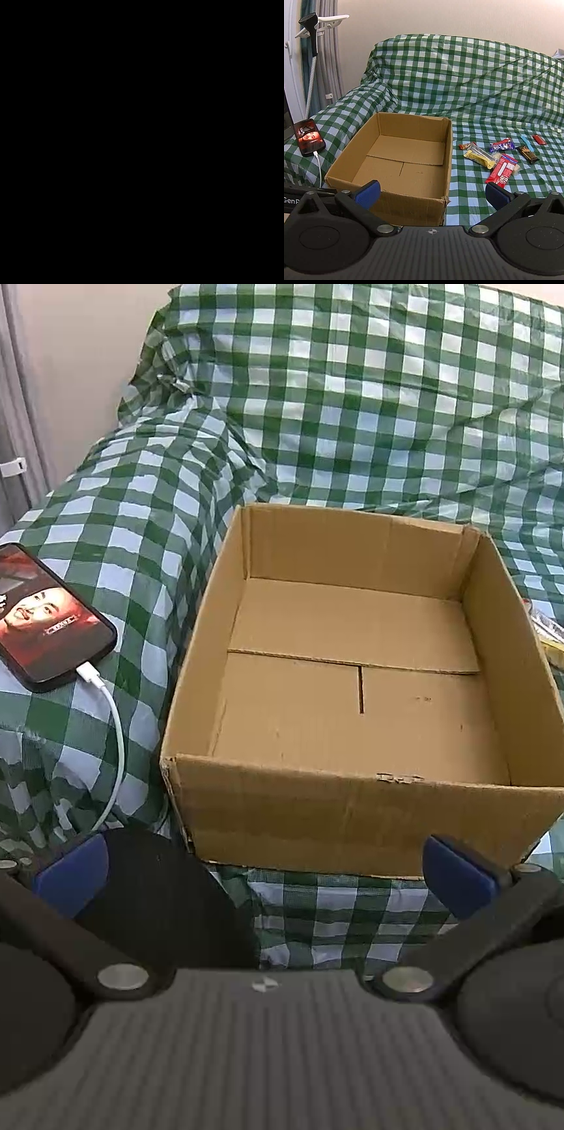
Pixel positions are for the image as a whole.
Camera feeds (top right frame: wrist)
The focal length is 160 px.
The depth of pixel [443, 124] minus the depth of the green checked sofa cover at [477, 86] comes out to -189mm.
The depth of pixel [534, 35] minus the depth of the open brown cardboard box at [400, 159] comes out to 145mm.
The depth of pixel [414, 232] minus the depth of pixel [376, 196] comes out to -68mm.
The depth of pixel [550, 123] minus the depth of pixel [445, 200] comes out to 450mm.
